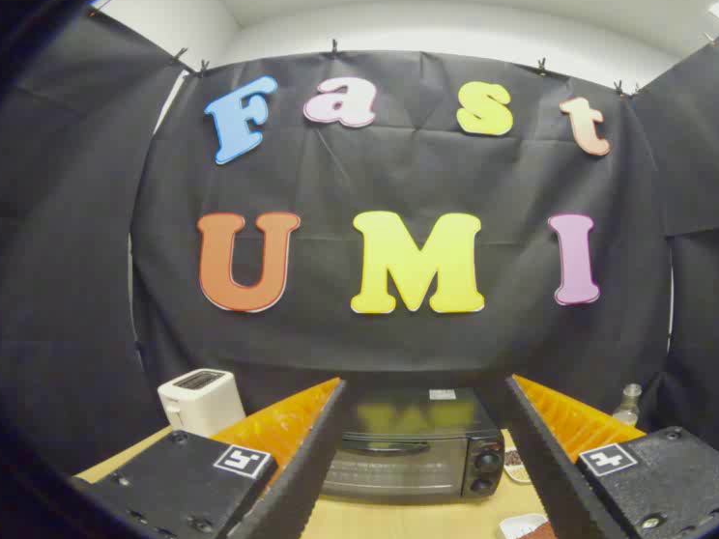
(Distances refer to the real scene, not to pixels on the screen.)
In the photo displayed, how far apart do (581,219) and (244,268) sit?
0.981 meters

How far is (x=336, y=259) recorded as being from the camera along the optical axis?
81.5 cm

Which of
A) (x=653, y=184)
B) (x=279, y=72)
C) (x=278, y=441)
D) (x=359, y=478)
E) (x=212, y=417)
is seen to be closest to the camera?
(x=278, y=441)

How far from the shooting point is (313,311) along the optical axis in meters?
0.800

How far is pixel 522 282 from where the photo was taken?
2.450 feet

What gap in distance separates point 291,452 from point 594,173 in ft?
3.599

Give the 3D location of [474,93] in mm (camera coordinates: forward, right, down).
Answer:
(830, 347, -683)

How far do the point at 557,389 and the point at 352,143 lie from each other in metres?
1.026

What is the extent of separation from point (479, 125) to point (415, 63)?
15.21 inches

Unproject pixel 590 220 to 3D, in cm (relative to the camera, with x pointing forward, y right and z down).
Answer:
(72.5, 67.6, -16.7)

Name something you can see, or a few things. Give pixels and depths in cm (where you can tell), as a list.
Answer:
- white toaster [201, 399]: 54.1 cm
- clear bottle [628, 404]
- toaster oven [412, 449]: 36.4 cm

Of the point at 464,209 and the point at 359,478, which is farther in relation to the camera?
the point at 464,209

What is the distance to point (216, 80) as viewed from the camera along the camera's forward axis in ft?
3.077

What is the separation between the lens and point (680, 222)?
570mm

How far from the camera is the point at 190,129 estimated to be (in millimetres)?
907

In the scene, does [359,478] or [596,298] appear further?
[596,298]

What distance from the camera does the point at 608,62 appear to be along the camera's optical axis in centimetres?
74.6

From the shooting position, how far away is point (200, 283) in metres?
0.829
